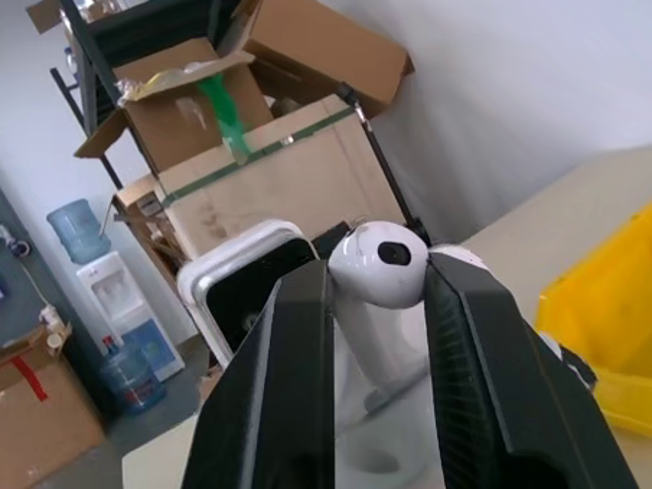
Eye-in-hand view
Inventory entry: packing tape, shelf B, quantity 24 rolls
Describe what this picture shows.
A black gripper holds a small white object in a tilted view of a room with cardboard boxes, shelving and a water dispenser.
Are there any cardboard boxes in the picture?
Yes, there are several cardboard boxes in the background.
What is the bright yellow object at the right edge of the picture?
It is a yellow plastic container, only partly in view.
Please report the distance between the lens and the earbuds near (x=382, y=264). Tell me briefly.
Its depth is about 9.8 centimeters.
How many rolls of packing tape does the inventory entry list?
24 rolls
